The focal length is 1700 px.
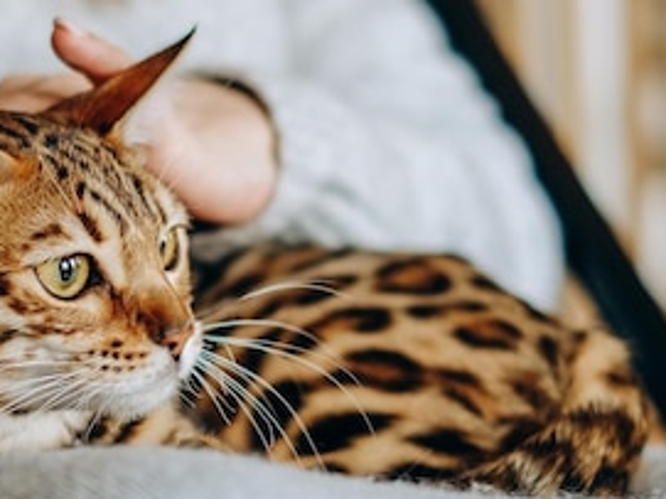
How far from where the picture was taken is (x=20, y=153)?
0.85 meters

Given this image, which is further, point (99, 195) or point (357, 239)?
point (357, 239)

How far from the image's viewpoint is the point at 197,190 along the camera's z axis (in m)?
0.99

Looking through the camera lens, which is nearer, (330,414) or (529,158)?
(330,414)

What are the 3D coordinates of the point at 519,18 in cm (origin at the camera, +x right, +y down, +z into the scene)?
(21, -26, 190)

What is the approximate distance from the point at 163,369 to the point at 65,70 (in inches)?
12.3

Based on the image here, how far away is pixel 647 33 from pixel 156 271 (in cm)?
114

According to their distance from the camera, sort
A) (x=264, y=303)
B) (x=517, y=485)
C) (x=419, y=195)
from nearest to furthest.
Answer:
1. (x=517, y=485)
2. (x=264, y=303)
3. (x=419, y=195)

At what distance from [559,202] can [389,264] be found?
0.91 feet

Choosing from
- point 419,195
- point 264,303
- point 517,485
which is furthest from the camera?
point 419,195

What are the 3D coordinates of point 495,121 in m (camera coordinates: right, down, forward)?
(0.12, -0.09, 1.26)

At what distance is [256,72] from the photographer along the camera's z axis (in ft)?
3.56

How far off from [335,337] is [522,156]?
1.24 ft

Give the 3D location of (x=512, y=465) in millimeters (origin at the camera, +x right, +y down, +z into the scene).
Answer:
(84, 102, 808)

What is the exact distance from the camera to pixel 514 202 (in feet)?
3.95

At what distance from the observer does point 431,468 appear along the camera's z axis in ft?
2.76

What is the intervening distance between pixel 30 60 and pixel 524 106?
1.28 feet

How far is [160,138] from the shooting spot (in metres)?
0.96

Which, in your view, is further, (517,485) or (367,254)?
(367,254)

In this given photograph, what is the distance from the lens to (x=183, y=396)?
3.07 feet

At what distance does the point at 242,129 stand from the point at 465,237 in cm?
23

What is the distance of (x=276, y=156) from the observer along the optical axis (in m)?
1.03

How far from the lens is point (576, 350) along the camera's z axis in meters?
0.94
